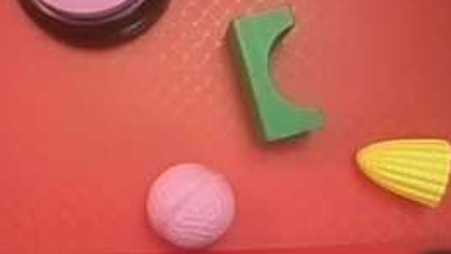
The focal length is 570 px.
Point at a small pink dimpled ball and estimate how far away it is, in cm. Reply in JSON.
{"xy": [191, 206], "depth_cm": 25.7}
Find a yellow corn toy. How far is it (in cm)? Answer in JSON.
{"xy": [408, 170], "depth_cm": 27.0}
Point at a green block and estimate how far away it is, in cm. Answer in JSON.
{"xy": [258, 83], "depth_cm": 26.9}
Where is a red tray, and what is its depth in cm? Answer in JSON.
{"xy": [7, 148], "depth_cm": 29.0}
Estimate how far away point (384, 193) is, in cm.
28.9
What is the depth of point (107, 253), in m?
0.286
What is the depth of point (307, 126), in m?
0.267
